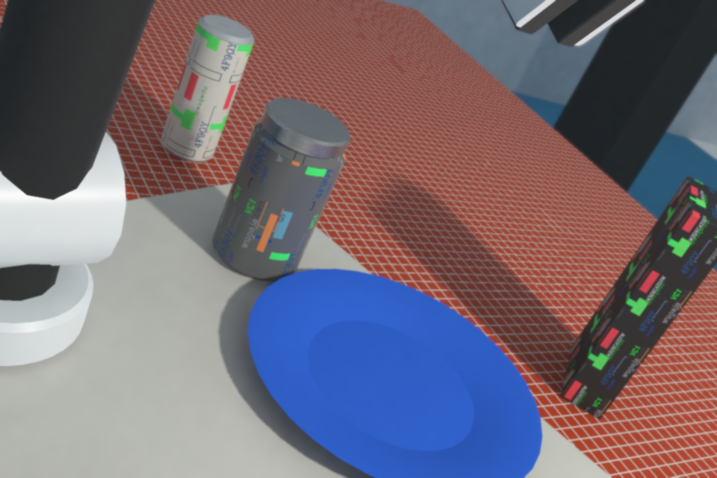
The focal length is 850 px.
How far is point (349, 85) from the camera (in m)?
1.177
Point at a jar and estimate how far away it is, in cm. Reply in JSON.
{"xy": [280, 189], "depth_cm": 65.0}
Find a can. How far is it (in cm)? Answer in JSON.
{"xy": [206, 88], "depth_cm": 77.8}
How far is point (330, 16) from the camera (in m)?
1.414
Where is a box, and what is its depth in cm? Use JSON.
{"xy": [644, 299], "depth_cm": 68.1}
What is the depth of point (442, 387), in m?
0.671
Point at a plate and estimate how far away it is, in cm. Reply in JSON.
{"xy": [392, 379], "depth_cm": 65.4}
